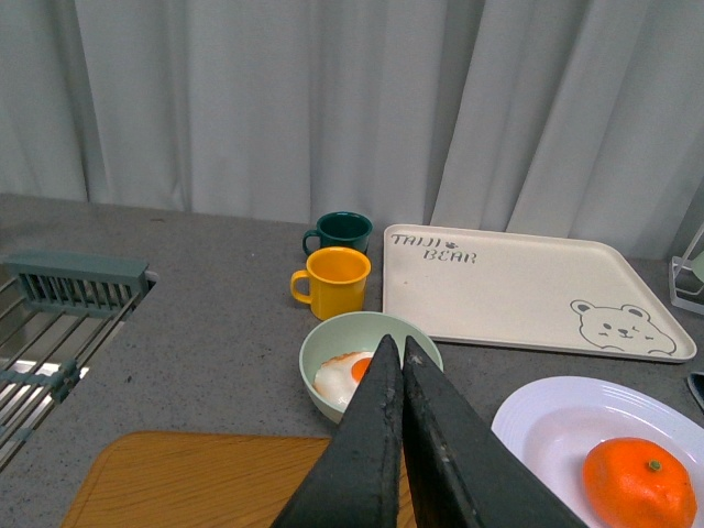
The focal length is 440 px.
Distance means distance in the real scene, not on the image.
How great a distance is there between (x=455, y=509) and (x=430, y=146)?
25.35 inches

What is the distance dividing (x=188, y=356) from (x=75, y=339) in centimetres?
21.4

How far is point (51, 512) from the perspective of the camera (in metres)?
0.33

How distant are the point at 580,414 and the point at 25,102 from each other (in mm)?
875

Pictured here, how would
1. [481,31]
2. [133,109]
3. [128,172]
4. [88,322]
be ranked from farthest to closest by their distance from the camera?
[128,172] > [133,109] > [88,322] > [481,31]

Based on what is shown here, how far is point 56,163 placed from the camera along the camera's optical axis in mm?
739

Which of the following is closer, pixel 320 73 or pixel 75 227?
pixel 320 73

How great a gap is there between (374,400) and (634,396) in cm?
46.2

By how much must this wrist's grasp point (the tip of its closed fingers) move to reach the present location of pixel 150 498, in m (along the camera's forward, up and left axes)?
(0.233, -0.157, 0.165)

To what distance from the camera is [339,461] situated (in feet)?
0.21

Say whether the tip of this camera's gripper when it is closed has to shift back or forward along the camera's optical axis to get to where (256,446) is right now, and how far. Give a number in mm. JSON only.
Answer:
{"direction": "forward", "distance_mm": 276}

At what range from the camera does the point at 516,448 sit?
14.84 inches

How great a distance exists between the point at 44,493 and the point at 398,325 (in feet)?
1.11

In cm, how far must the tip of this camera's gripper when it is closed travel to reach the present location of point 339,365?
35.4

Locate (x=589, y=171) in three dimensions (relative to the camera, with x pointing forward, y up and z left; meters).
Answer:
(0.648, 0.148, -0.353)

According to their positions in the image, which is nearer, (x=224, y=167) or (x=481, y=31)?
(x=481, y=31)

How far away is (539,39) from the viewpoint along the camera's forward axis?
57.2 centimetres

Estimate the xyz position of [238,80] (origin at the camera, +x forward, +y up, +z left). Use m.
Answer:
(0.634, 0.275, 0.164)

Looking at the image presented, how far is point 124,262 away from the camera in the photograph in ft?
2.02

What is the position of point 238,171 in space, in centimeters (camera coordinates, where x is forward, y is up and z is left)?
(71.1, 16.2, 18.4)

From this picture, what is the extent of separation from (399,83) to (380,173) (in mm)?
135

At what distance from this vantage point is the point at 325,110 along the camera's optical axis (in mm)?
654

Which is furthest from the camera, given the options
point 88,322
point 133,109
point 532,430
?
point 133,109

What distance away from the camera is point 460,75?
24.06 inches

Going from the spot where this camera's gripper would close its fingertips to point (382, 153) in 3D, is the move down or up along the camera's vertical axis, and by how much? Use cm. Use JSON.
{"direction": "up", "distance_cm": 19.6}

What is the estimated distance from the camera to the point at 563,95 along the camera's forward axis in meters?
0.59

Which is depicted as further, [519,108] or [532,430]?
[519,108]
